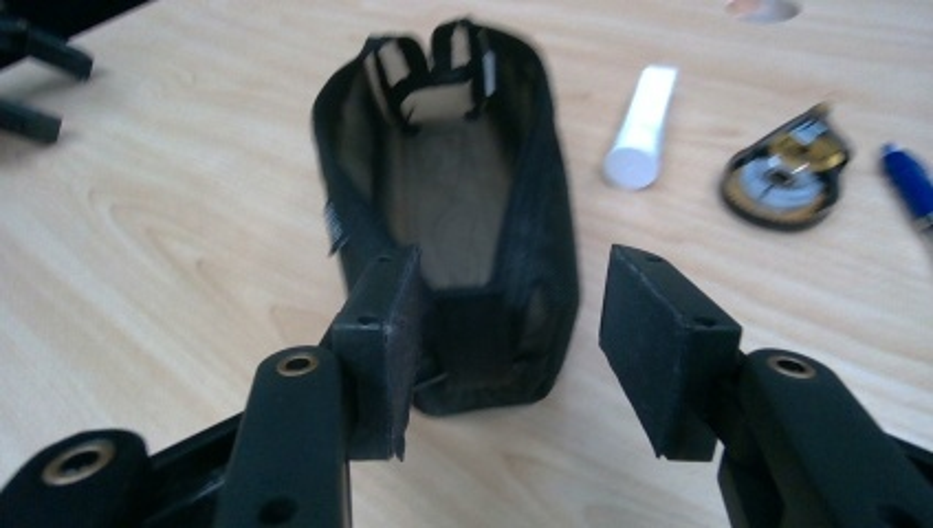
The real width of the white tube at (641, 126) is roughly 2.2 centimeters.
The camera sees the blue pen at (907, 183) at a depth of 22.5 centimeters.
